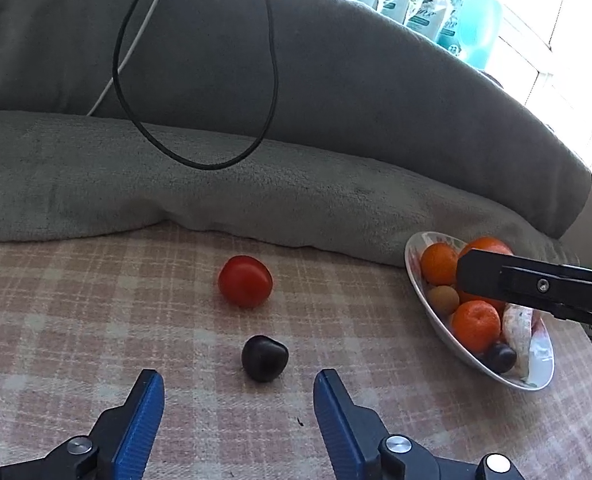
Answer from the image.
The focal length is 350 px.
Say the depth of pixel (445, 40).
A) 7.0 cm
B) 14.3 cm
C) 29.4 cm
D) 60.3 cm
D)
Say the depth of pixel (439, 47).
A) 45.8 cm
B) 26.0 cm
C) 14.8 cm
B)
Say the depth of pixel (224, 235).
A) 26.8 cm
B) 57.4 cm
A)
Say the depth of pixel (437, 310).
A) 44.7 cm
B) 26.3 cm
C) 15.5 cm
B)
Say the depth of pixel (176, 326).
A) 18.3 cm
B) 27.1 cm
A)
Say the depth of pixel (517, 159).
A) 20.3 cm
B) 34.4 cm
B)
